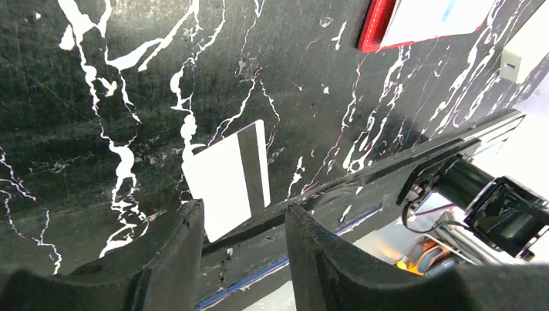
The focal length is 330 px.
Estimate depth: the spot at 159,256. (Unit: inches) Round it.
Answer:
3 in
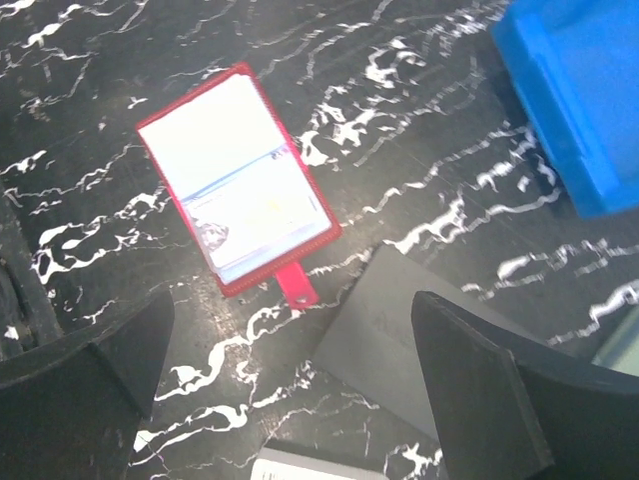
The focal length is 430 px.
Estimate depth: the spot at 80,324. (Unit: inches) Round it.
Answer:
13 in
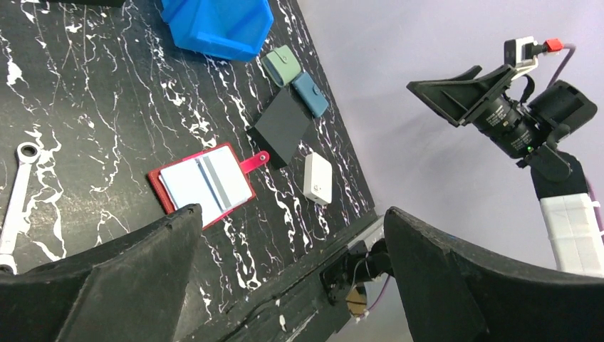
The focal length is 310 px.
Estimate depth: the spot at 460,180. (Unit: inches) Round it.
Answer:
31 in
